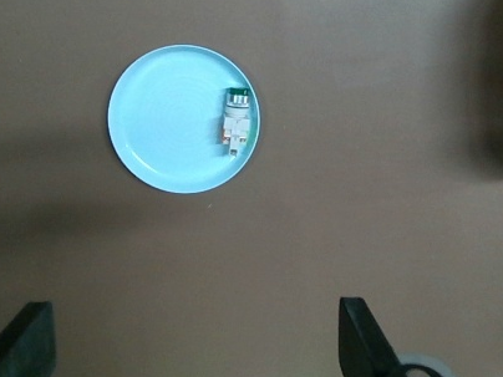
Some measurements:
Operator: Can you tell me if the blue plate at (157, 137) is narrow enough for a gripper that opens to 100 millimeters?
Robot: no
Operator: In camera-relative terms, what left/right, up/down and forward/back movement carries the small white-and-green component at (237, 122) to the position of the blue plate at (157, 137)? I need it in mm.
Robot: 98 millimeters left; 18 millimeters down; 32 millimeters forward
